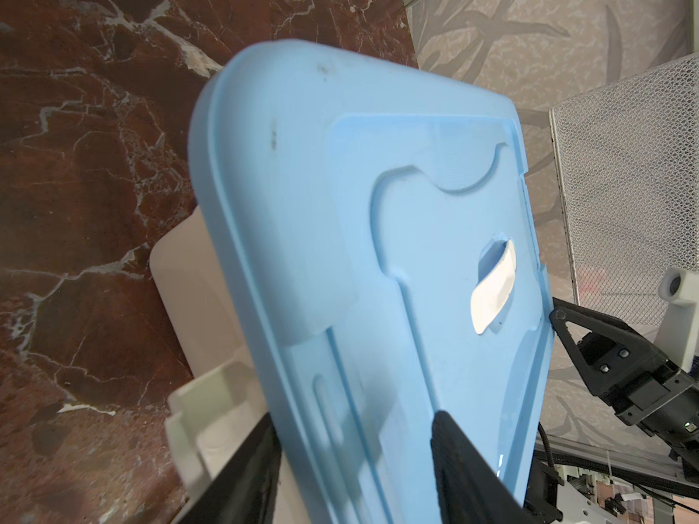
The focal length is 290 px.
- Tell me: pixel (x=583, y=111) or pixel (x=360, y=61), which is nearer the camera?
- pixel (x=360, y=61)
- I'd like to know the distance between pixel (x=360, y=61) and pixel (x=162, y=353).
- 8.5 inches
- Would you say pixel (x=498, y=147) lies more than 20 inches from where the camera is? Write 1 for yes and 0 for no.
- 0
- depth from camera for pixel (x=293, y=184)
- 2.9 inches
